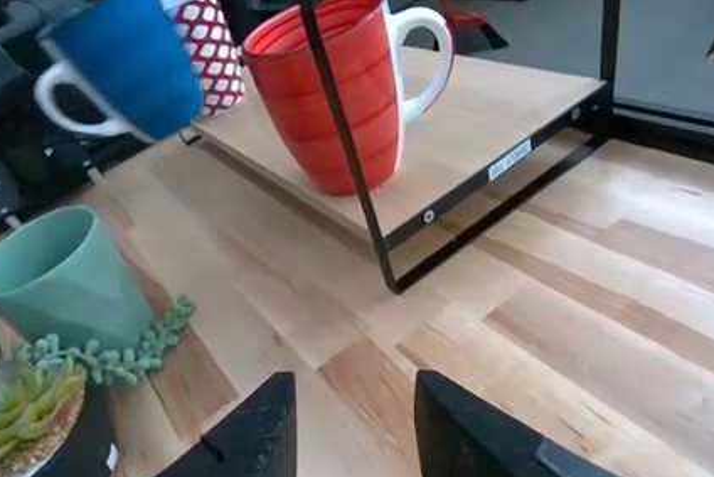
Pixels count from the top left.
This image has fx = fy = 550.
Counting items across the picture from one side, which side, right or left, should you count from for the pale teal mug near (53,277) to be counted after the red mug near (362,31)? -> right
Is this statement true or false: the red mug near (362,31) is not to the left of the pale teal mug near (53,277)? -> true
